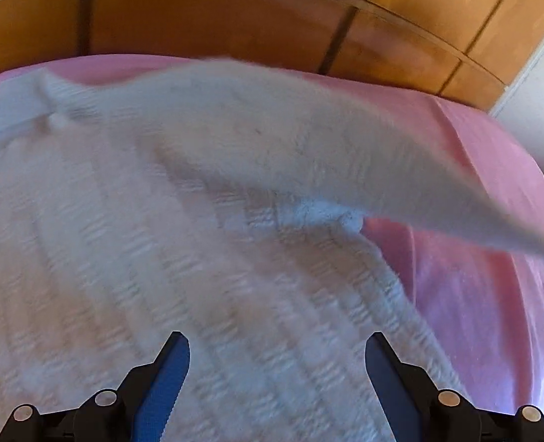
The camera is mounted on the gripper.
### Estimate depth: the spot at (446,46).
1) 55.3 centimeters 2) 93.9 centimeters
1)

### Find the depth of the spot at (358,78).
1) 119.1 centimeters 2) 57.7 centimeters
2)

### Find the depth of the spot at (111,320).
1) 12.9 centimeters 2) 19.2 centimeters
1)

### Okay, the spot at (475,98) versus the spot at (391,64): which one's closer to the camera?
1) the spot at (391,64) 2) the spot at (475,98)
1)

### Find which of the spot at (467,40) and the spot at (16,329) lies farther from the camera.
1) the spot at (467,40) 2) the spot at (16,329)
1)

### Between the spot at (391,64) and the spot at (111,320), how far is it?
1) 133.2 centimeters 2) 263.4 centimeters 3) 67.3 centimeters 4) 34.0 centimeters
3)

